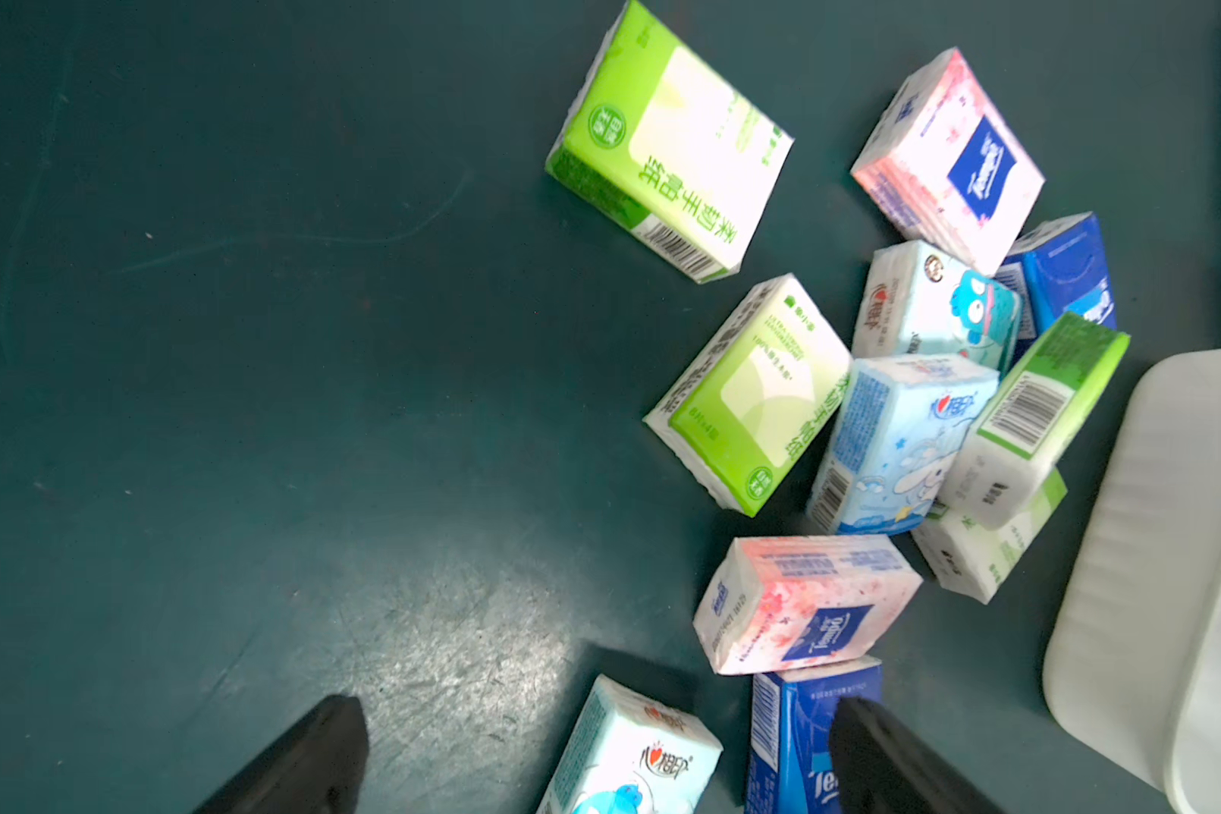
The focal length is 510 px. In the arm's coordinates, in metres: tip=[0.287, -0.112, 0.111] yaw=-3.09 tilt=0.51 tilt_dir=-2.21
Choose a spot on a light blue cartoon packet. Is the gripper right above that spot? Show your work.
Light blue cartoon packet: at (640, 756)
Spot straight below the gripper: (512, 566)
Error right in the picture ~ 0.041 m
Error up in the picture ~ -0.063 m
Picture right, in the arm's axes = (cos(yaw), sin(yaw)) = (cos(-3.09), sin(-3.09)) = (-0.999, -0.052)
Picture up, in the arm's axes = (-sin(yaw), cos(yaw)) = (0.052, -0.999)
Move = error right * picture right + error up * picture up = 0.041 * (-0.999, -0.052) + (-0.063) * (0.052, -0.999) = (-0.044, 0.061) m
New position = tip + move = (0.287, -0.112) + (-0.044, 0.061) = (0.243, -0.051) m
Length of the move = sqrt((-0.044)**2 + 0.061**2) = 0.075 m
Lined up (within 0.02 m)? 0.075 >= 0.02, so no
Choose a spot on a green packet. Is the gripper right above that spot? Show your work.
Green packet: at (665, 149)
Spot straight below the gripper: (512, 566)
Error right in the picture ~ 0.048 m
Error up in the picture ~ 0.134 m
Picture right, in the arm's axes = (cos(yaw), sin(yaw)) = (cos(-3.09), sin(-3.09)) = (-0.999, -0.052)
Picture up, in the arm's axes = (-sin(yaw), cos(yaw)) = (0.052, -0.999)
Move = error right * picture right + error up * picture up = 0.048 * (-0.999, -0.052) + 0.134 * (0.052, -0.999) = (-0.041, -0.136) m
New position = tip + move = (0.287, -0.112) + (-0.041, -0.136) = (0.246, -0.248) m
Length of the move = sqrt((-0.041)**2 + (-0.136)**2) = 0.142 m
Lined up (within 0.02 m)? 0.142 >= 0.02, so no
